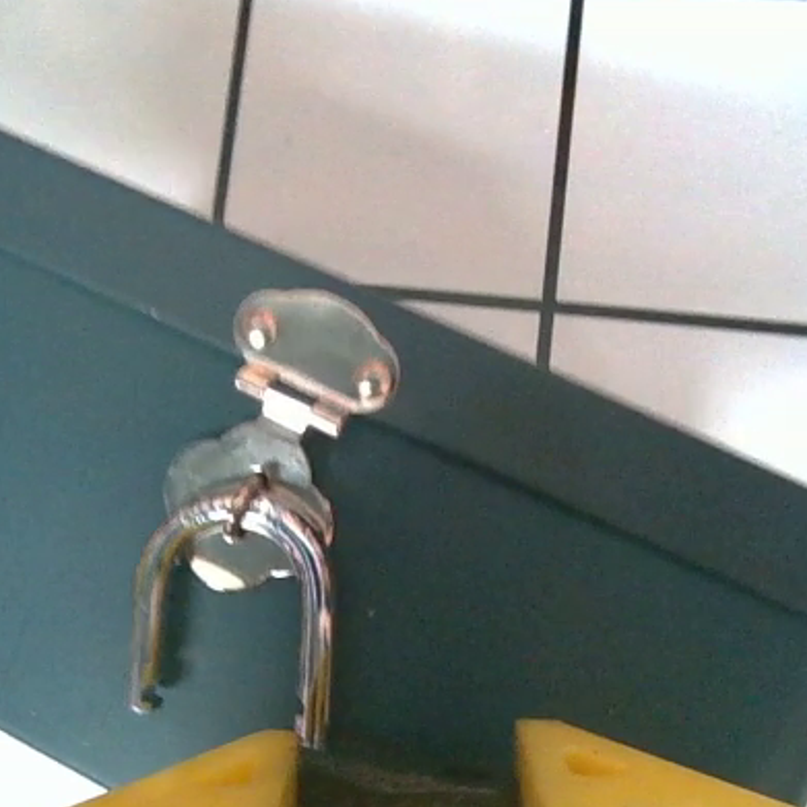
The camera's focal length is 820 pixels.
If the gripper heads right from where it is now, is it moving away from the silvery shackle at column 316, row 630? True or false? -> true
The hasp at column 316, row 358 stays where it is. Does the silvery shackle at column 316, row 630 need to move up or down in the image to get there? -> up
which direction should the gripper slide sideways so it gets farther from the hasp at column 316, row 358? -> right
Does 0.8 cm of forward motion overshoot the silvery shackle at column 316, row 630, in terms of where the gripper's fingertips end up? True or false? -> false
